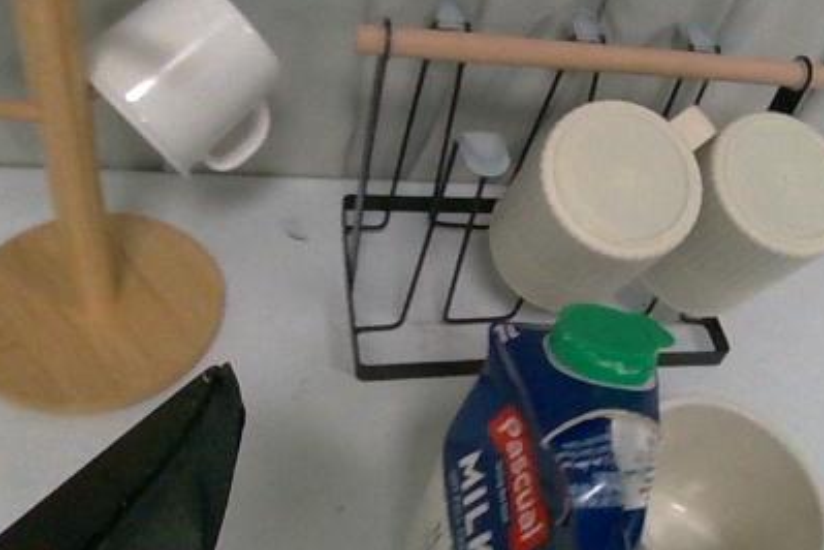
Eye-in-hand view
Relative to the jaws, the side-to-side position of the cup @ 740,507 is 10.8 centimeters right.
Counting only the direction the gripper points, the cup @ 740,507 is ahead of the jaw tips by 18.2 centimeters.
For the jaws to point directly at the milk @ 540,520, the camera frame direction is down.
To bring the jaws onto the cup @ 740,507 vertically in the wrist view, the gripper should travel 24.5 centimeters down.
